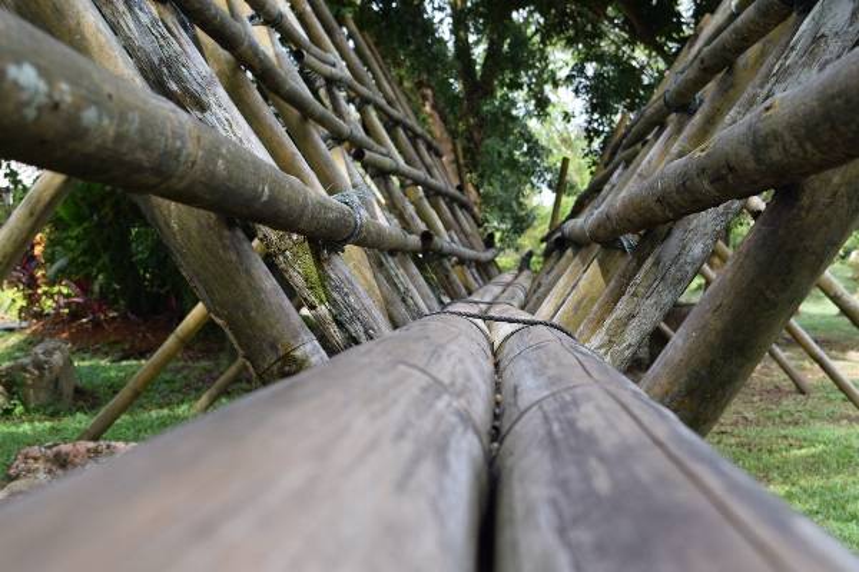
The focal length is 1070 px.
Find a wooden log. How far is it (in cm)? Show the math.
Position in the image: (672, 250)
Edges: (609, 359), (798, 19)
Size in the image = sqrt((798 - 609)^2 + (359 - 19)^2) = 389 px
Physical size: about 111.8 cm
Distance from the camera = focal length * physical size / size in the image = 1070 * 111.8 / 389 = 307.5 cm
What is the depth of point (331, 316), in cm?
301.0
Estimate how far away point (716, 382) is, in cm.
276.7
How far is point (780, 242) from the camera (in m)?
2.658
